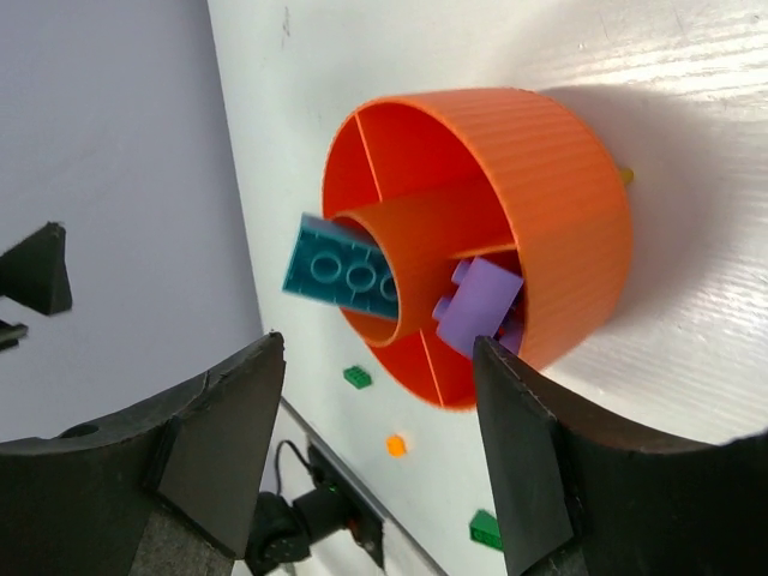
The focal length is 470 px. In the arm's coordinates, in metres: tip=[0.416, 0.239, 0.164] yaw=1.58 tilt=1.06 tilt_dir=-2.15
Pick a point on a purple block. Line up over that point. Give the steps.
Purple block: pixel (480, 300)
Spot straight below the gripper: (459, 317)
Error right in the image ≈ 0.007 m
Error up in the image ≈ 0.008 m
Image right, in the arm's axes = (cos(yaw), sin(yaw)) = (cos(1.58), sin(1.58)) = (-0.009, 1.000)
Image up, in the arm's axes = (-sin(yaw), cos(yaw)) = (-1.000, -0.009)
Move = error right × image right + error up × image up = 0.007 × (-0.009, 1.000) + 0.008 × (-1.000, -0.009) = (-0.008, 0.007) m
Goal = tip + move = (0.416, 0.239) + (-0.008, 0.007) = (0.408, 0.246) m
Distance to move = √((-0.008)² + 0.007²) = 0.011 m
Lined up before the move (within 0.02 m)? 0.011 < 0.02, so yes
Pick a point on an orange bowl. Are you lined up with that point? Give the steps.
Orange bowl: pixel (564, 216)
Spot straight below the gripper: (459, 317)
Error right in the image ≈ 0.005 m
Error up in the image ≈ 0.031 m
Image right, in the arm's axes = (cos(yaw), sin(yaw)) = (cos(1.58), sin(1.58)) = (-0.009, 1.000)
Image up, in the arm's axes = (-sin(yaw), cos(yaw)) = (-1.000, -0.009)
Move = error right × image right + error up × image up = 0.005 × (-0.009, 1.000) + 0.031 × (-1.000, -0.009) = (-0.031, 0.005) m
Goal = tip + move = (0.416, 0.239) + (-0.031, 0.005) = (0.385, 0.244) m
Distance to move = √((-0.031)² + 0.005²) = 0.031 m
Lined up (within 0.02 m)? 0.031 ≥ 0.02, so no
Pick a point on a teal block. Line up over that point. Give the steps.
Teal block: pixel (342, 274)
Spot straight below the gripper: (459, 317)
Error right in the image ≈ -0.063 m
Error up in the image ≈ 0.000 m
Image right, in the arm's axes = (cos(yaw), sin(yaw)) = (cos(1.58), sin(1.58)) = (-0.009, 1.000)
Image up, in the arm's axes = (-sin(yaw), cos(yaw)) = (-1.000, -0.009)
Move = error right × image right + error up × image up = -0.063 × (-0.009, 1.000) + 0.000 × (-1.000, -0.009) = (0.001, -0.063) m
Goal = tip + move = (0.416, 0.239) + (0.001, -0.063) = (0.417, 0.176) m
Distance to move = √(0.001² + (-0.063)²) = 0.063 m
Lined up before the move (within 0.02 m)? 0.063 ≥ 0.02, so no
